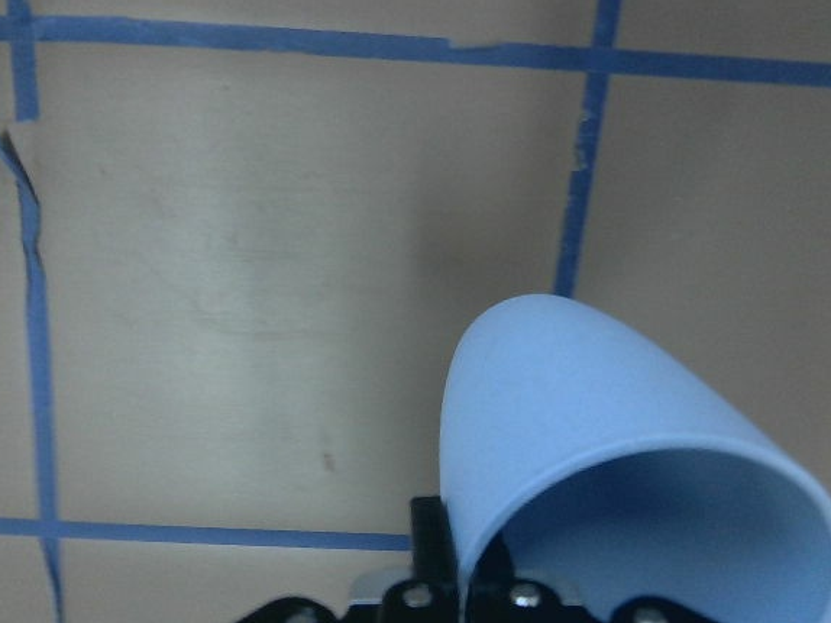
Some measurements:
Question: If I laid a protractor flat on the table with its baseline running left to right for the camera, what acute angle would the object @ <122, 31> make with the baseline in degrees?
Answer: 3 degrees.

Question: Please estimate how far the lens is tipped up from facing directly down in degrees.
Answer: 17 degrees.

